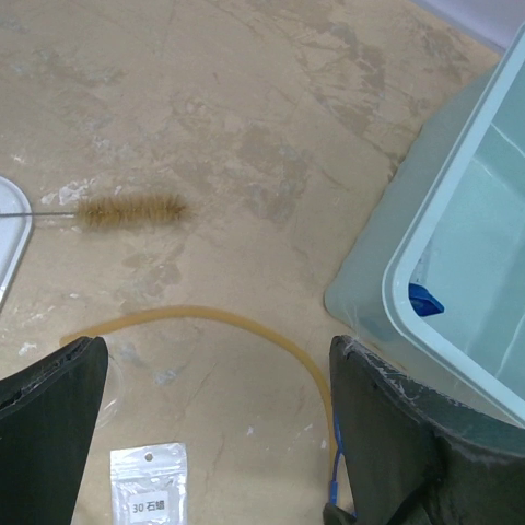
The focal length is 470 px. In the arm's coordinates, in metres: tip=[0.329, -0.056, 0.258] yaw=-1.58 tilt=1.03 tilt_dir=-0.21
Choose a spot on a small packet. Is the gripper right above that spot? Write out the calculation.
Small packet: pixel (148, 467)
Going straight down, the gripper lands at: (135, 345)
Offset right in the picture ~ 0.014 m
Offset up in the picture ~ -0.095 m
Picture right, in the arm's axes = (cos(yaw), sin(yaw)) = (cos(-1.58), sin(-1.58)) = (-0.009, -1.000)
Picture up, in the arm's axes = (-sin(yaw), cos(yaw)) = (1.000, -0.009)
Move = offset right * picture right + offset up * picture up = 0.014 * (-0.009, -1.000) + (-0.095) * (1.000, -0.009) = (-0.095, -0.013) m
Target = tip + move = (0.329, -0.056) + (-0.095, -0.013) = (0.234, -0.069) m
Length of the move = sqrt((-0.095)**2 + (-0.013)**2) = 0.096 m
Lined up (within 0.02 m)? 0.096 >= 0.02, so no
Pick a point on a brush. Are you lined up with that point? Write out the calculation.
Brush: pixel (142, 208)
Going straight down, the gripper lands at: (135, 345)
Offset right in the picture ~ 0.000 m
Offset up in the picture ~ 0.109 m
Picture right, in the arm's axes = (cos(yaw), sin(yaw)) = (cos(-1.58), sin(-1.58)) = (-0.009, -1.000)
Picture up, in the arm's axes = (-sin(yaw), cos(yaw)) = (1.000, -0.009)
Move = offset right * picture right + offset up * picture up = 0.000 * (-0.009, -1.000) + 0.109 * (1.000, -0.009) = (0.109, -0.001) m
Target = tip + move = (0.329, -0.056) + (0.109, -0.001) = (0.438, -0.057) m
Length of the move = sqrt(0.109**2 + (-0.001)**2) = 0.109 m
Lined up (within 0.02 m)? 0.109 >= 0.02, so no
